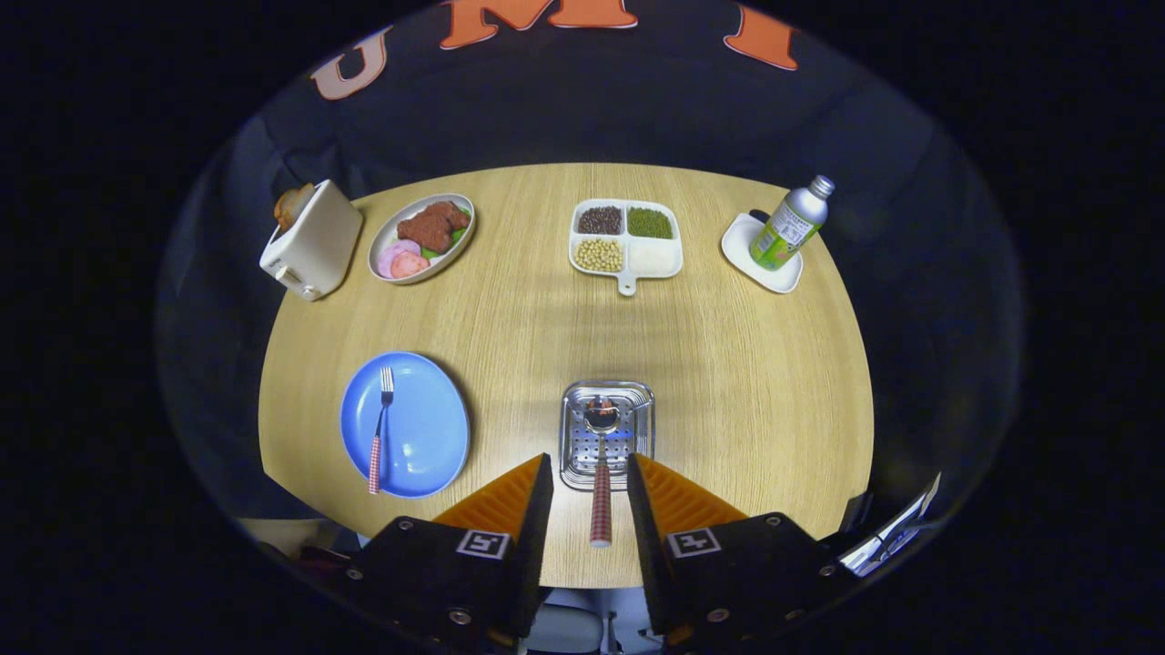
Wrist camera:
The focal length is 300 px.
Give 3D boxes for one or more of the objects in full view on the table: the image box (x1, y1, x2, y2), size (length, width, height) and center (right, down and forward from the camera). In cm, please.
- blue plate: [339, 351, 469, 499], [21.0, 19.9, 2.3], [-22.8, 13.6, 29.8] cm

